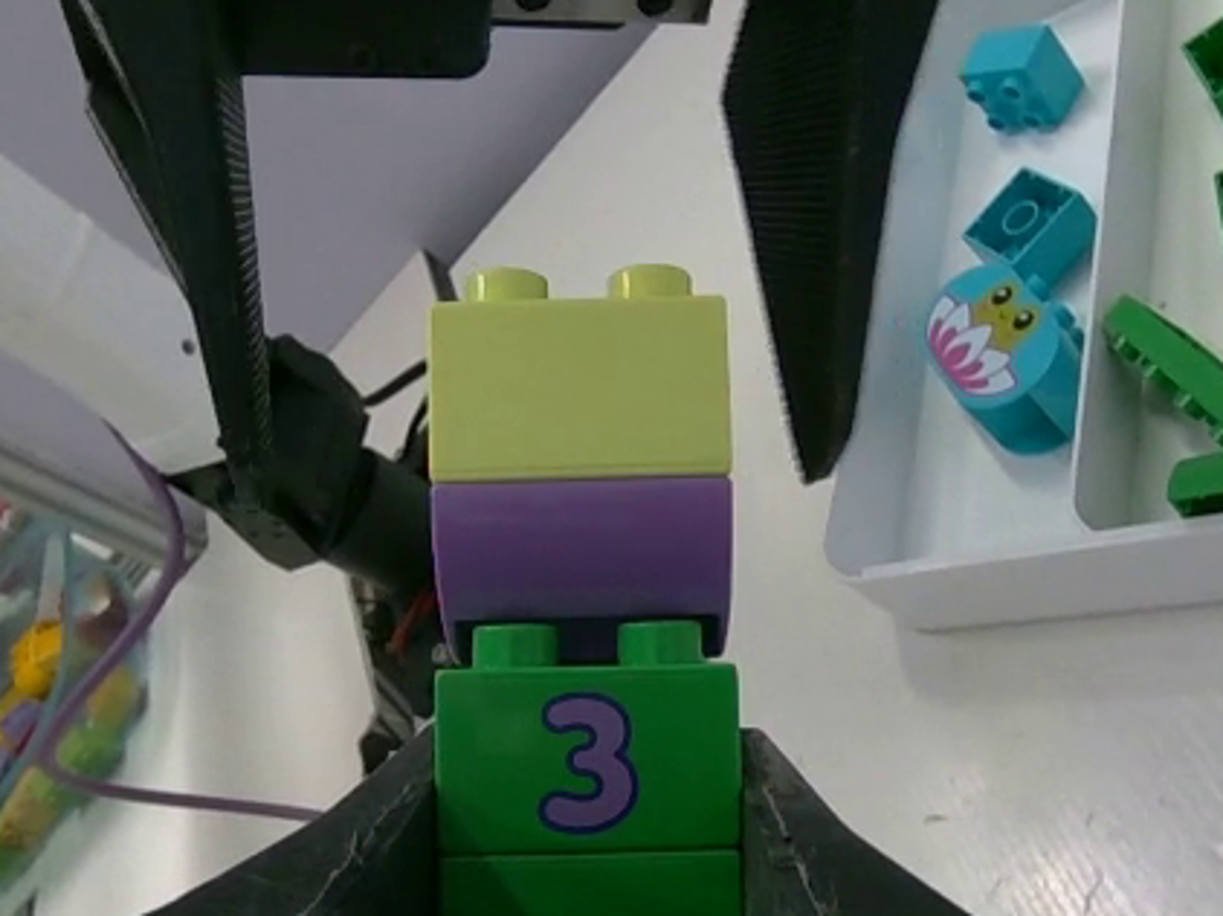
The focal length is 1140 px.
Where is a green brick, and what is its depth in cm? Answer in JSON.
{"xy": [563, 758], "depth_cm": 11.9}
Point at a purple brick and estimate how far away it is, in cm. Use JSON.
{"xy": [575, 555], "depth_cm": 12.1}
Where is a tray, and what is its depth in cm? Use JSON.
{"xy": [1033, 555], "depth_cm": 30.9}
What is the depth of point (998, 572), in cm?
32.4
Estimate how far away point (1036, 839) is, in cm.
32.3
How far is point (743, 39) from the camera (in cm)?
17.1
